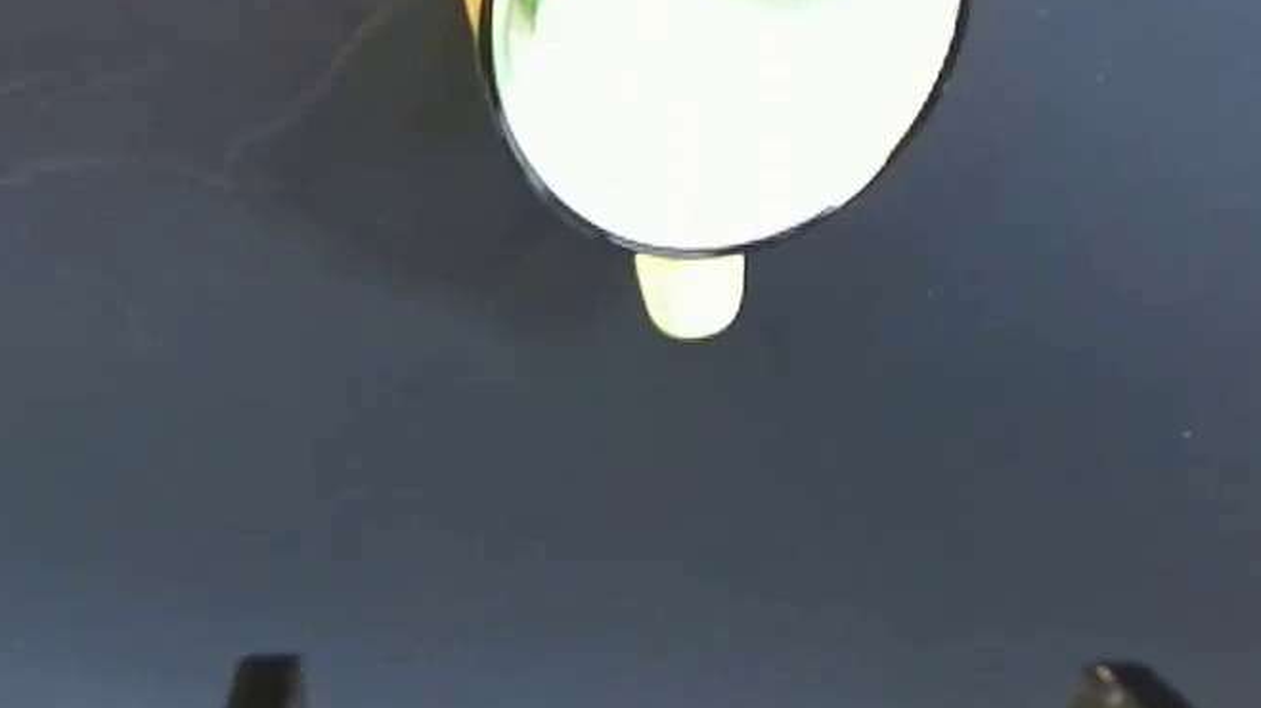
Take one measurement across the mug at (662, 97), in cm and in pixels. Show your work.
Physical size ≈ 8.9 cm
Edge pixels: (490, 97), (934, 97)
Size in the image = 934 - 490 = 444 px
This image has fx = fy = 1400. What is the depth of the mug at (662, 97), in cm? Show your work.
Depth = focal length * physical size / size in the image = 1400 * 8.9 / 444 = 28.1 cm
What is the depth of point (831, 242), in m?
0.389
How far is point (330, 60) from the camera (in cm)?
35.0
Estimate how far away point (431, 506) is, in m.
0.424
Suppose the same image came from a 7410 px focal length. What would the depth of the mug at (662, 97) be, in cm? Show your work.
Depth = focal length * physical size / size in the image = 7410 * 8.9 / 444 = 148.5 cm
